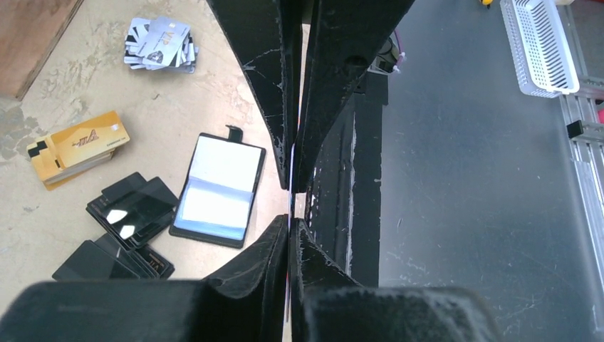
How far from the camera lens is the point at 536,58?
25.03 inches

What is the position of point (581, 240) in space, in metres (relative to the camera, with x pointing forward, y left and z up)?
(0.534, -0.485, -0.118)

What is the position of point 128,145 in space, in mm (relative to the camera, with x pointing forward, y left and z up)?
(451, 265, 41)

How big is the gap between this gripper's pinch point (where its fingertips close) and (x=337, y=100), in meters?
0.069

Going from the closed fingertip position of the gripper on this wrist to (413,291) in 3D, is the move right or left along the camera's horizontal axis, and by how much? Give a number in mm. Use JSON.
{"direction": "right", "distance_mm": 20}

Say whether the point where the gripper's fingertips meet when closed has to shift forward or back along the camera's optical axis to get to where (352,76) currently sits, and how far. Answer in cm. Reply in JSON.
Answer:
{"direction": "back", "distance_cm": 5.3}

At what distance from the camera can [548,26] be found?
0.655 meters

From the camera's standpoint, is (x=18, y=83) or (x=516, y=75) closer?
(x=18, y=83)

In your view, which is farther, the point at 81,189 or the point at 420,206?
the point at 420,206

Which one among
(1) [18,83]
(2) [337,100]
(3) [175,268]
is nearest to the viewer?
(2) [337,100]

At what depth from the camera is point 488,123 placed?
581 millimetres

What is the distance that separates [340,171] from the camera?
49.5 cm

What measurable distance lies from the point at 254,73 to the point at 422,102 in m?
0.533

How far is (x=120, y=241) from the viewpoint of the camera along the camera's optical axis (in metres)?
0.391

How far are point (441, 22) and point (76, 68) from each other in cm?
68.8

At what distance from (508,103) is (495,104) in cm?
3.2

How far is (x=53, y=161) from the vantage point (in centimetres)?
40.0

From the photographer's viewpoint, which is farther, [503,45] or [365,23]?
[503,45]

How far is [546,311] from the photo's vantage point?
0.480 m

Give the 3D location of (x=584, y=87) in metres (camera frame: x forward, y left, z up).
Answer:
(0.642, -0.588, 0.181)

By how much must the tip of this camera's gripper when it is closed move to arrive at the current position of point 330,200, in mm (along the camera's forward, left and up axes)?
(328, -45, -17)

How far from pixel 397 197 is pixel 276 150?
0.402 metres

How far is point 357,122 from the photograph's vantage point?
52.8cm

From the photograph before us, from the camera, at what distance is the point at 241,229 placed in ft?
1.426

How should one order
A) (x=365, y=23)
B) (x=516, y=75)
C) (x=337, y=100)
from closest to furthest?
1. (x=365, y=23)
2. (x=337, y=100)
3. (x=516, y=75)

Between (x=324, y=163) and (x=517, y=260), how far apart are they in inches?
14.02

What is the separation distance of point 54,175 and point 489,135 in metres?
0.703
